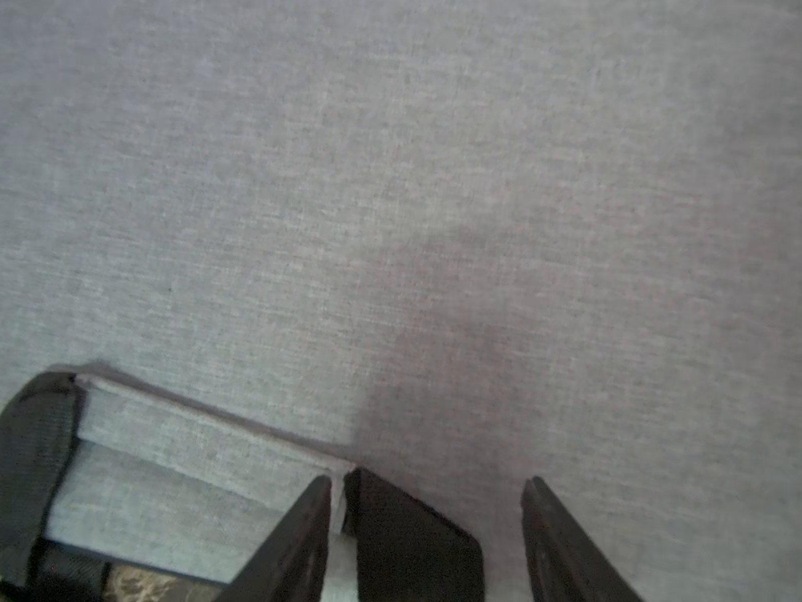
Query: Distance of the pale grey fabric strip at pixel column 473, row 239 from the gripper fingertips?
Result: Straight-line range from the fingertips to the pale grey fabric strip at pixel column 473, row 239: 76mm.
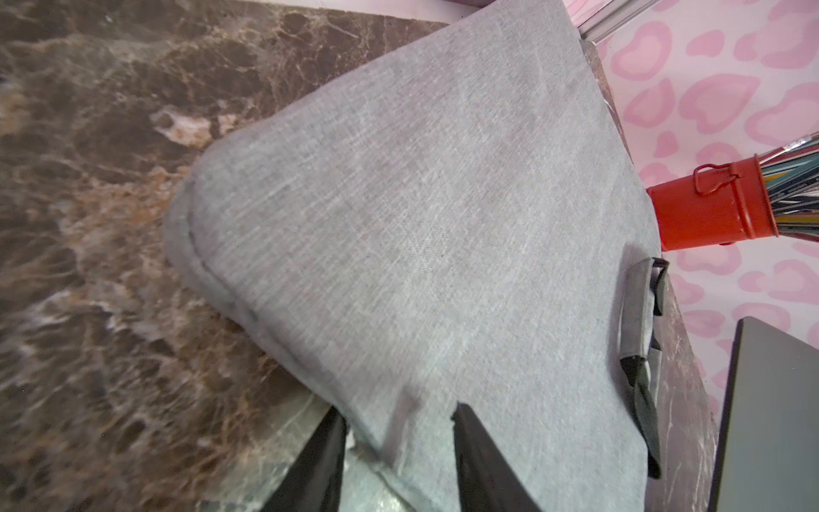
Query: Distance of the grey fabric at pixel column 416, row 230 from the gripper fingertips?
Result: Straight-line range from the fingertips to the grey fabric at pixel column 416, row 230: 63mm.
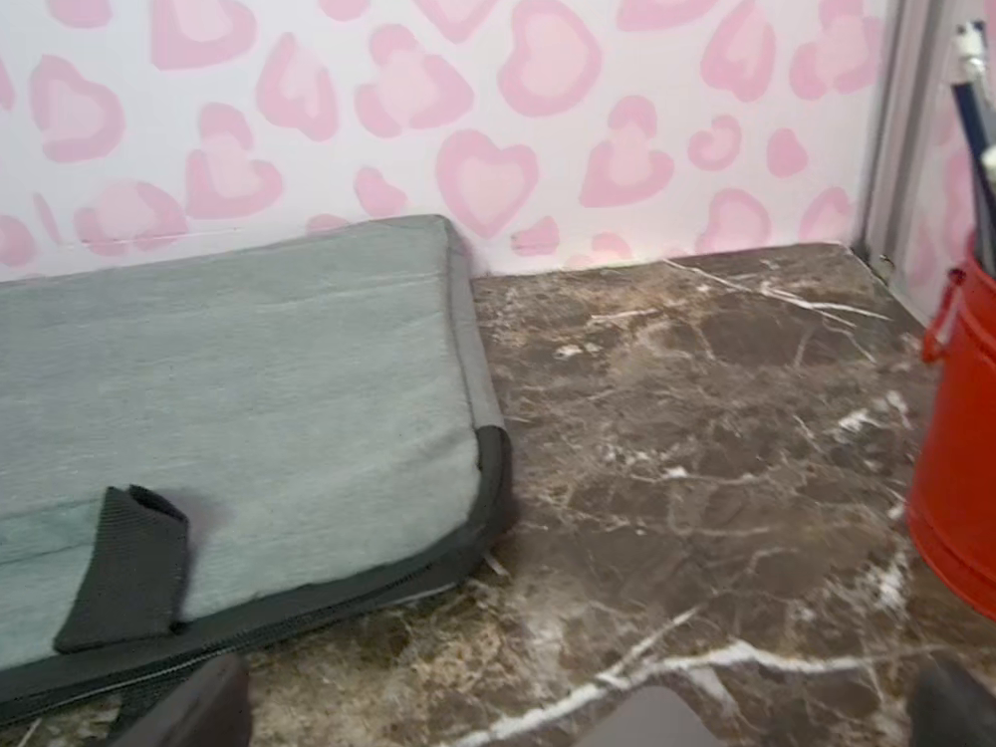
Query: Distance of the strap at pixel column 135, row 574 from the gripper fingertips?
Result: Straight-line range from the fingertips to the strap at pixel column 135, row 574: 215mm.
